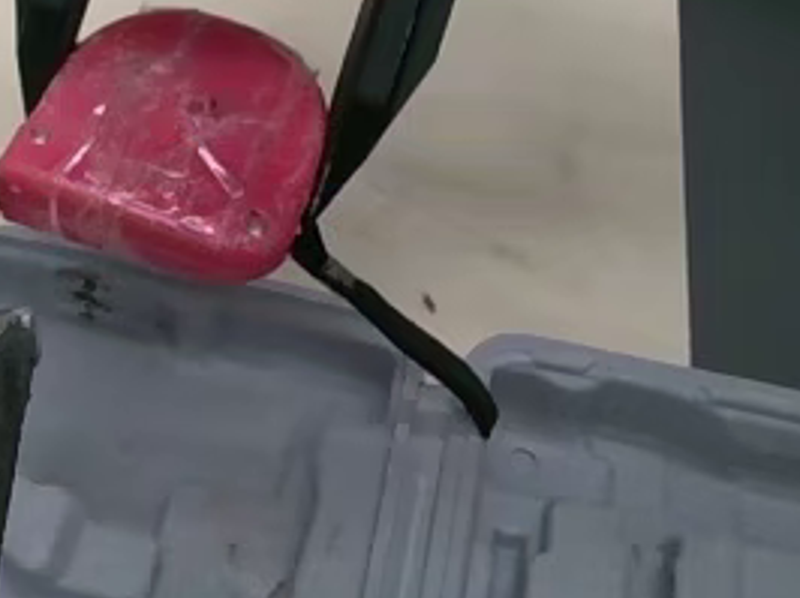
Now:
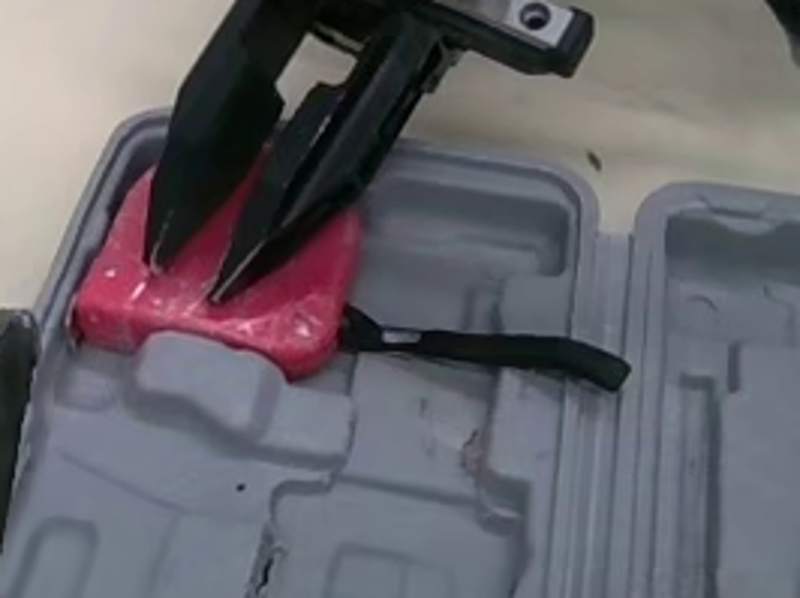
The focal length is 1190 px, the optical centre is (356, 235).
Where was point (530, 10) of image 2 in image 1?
moved
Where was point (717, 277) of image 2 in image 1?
[538, 431]
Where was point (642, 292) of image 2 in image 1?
[460, 445]
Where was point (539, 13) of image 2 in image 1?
moved
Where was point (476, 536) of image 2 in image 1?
out of view
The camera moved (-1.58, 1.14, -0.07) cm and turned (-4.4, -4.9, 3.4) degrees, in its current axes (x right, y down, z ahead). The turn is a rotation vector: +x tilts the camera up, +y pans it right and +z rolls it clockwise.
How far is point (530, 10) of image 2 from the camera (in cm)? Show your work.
Match in image 1: it moved, so can't triangulate
Depth by eye ≈ 24.7 cm
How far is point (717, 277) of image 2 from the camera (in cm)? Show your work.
Match in image 1: (538, 431)
Lens distortion: small
Without the rotation = (538, 431) rotated by (4.4, 4.9, -3.4) degrees = (650, 326)
Shift in x = 650 − 717 = -67 px
Pixels from centre = 650 − 356 = 294 px
Depth = (focal length × move right − pixels from centre × move ahead) ÷ shift = (1190 × (-1.58) − 294 × (-0.07)) ÷ (-67) = (-1880.2 − (-20.58)) ÷ (-67) = -1859.62 ÷ (-67) = 27.8 cm
